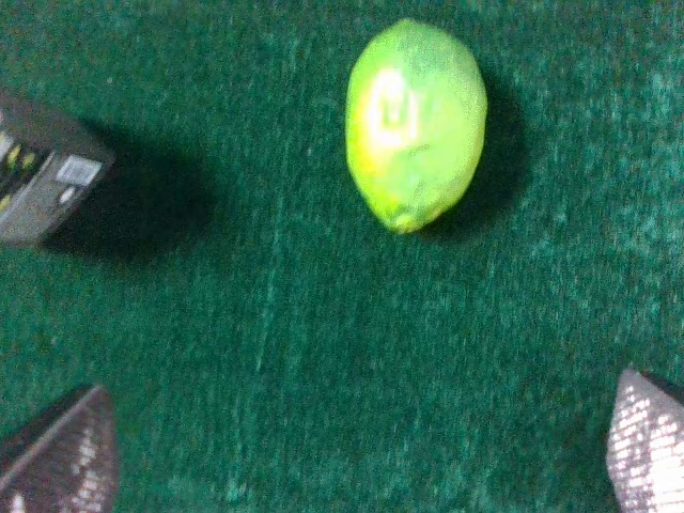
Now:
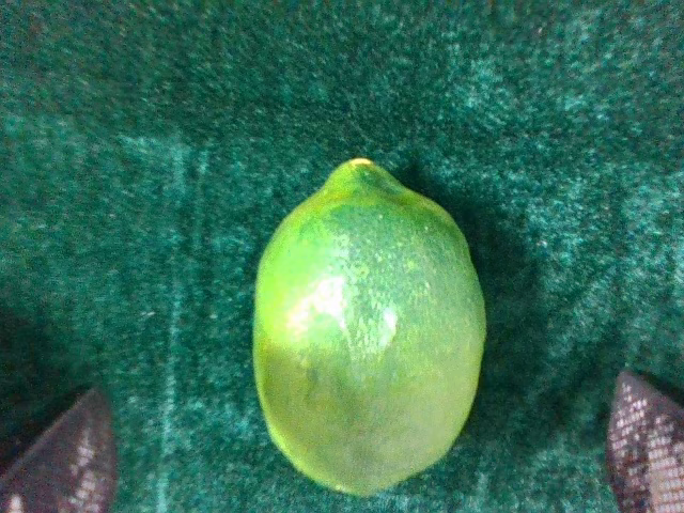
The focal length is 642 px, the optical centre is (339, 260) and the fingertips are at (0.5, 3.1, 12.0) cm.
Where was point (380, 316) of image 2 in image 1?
[425, 72]
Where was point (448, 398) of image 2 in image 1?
[464, 130]
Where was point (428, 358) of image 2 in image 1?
[453, 98]
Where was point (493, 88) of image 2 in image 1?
out of view
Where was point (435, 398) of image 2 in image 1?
[457, 125]
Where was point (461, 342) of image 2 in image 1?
[472, 96]
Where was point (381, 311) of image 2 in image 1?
[426, 70]
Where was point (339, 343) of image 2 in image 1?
[402, 90]
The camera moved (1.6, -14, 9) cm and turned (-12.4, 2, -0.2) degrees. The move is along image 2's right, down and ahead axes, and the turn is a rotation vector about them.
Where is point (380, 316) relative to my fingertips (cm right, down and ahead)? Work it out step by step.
In image 1: (425, 72)
Lens distortion: small
Without the rotation = (425, 72) rotated by (12.4, -2, 0.2) degrees = (410, -90)
Shift in y = -90 - 316 = -406 px
Pixels from centre = -90 - 260 = -350 px
Depth = (focal length * move down - pixels from centre * move ahead) / shift = (642 * (-14) - (-350) * 9) / (-406) = (-8988 - (-3150)) / (-406) = -5838 / (-406) = 14.4 cm
Right of the camera = (x - centre x) * depth / focal length = (380 - 339) * 14.4 / 642 = 0.9 cm
Down from the camera = (y - centre y) * depth / focal length = (316 - 260) * 14.4 / 642 = 1.3 cm
Offset = (right, down, depth) - fingertips = (0.9, 1.3, 14.4) - (0.5, 3.1, 12.0) = (0.4, -1.8, 2.4) cm
Between the fingers? no
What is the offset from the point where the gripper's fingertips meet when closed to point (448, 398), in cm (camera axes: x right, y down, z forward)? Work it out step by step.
In image 1: (464, 130)
Lens distortion: small
Without the rotation = (464, 130) rotated by (12.4, -2, 0.2) degrees = (450, -22)
Shift in y = -22 - 398 = -420 px
Pixels from centre = -22 - 260 = -282 px
Depth = (focal length * move down - pixels from centre * move ahead) / shift = (642 * (-14) - (-282) * 9) / (-420) = (-8988 - (-2538)) / (-420) = -6450 / (-420) = 15.4 cm
Right of the camera = (x - centre x) * depth / focal length = (448 - 339) * 15.4 / 642 = 2.6 cm
Down from the camera = (y - centre y) * depth / focal length = (398 - 260) * 15.4 / 642 = 3.3 cm
Offset = (right, down, depth) - fingertips = (2.6, 3.3, 15.4) - (0.5, 3.1, 12.0) = (2.1, 0.2, 3.4) cm
Between the fingers? no
